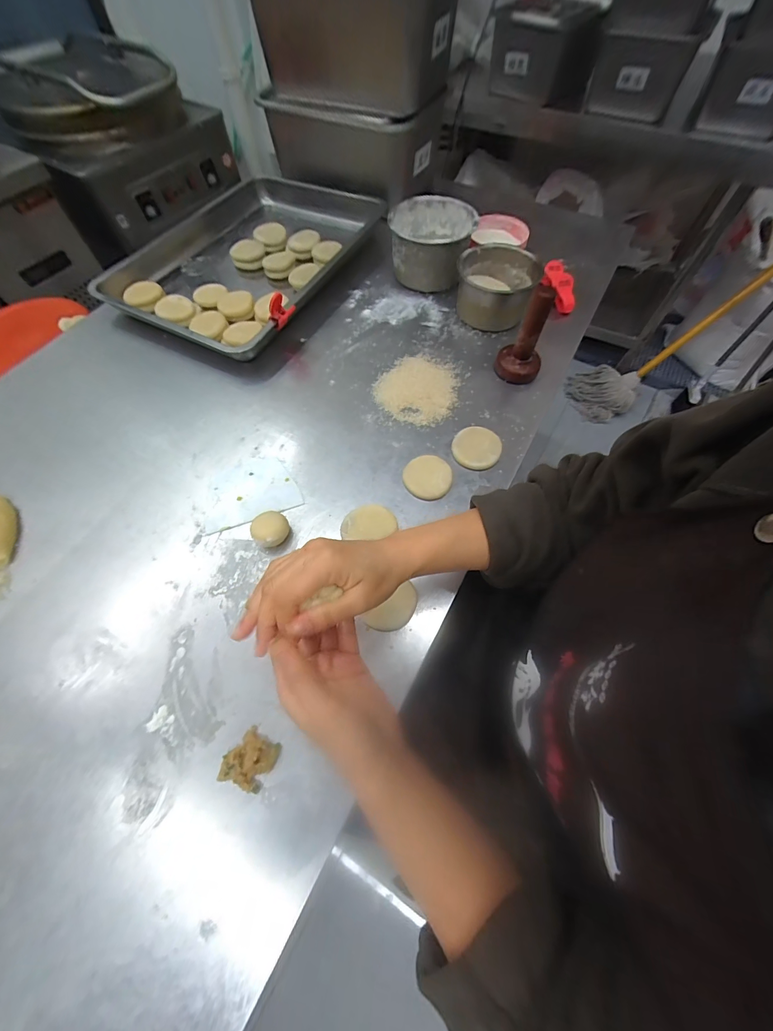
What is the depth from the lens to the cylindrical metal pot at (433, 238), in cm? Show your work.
Edge pixels: (433, 195), (433, 294)
Actual size across the view ~ 18.0 cm
Size in pixels = 294 - 195 = 99 px
Focal length ~ 360 px
Depth = focal length * actual size / size in pixels = 360 * 18.0 / 99 = 65.5 cm
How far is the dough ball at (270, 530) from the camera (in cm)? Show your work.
Edge pixels: (249, 530), (291, 530)
Actual size across the view ~ 5.1 cm
Size in pixels = 291 - 249 = 42 px
Depth = focal length * actual size / size in pixels = 360 * 5.1 / 42 = 43.7 cm
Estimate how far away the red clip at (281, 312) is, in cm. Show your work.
Edge pixels: (271, 296), (293, 314)
Actual size across the view ~ 4.6 cm
Size in pixels = sqrt((293 - 271)**2 + (314 - 296)**2) = 28 px
Depth = focal length * actual size / size in pixels = 360 * 4.6 / 28 = 59.1 cm
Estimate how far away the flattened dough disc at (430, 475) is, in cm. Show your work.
Edge pixels: (402, 478), (452, 478)
Actual size across the view ~ 6.7 cm
Size in pixels = 452 - 402 = 50 px
Depth = focal length * actual size / size in pixels = 360 * 6.7 / 50 = 48.2 cm
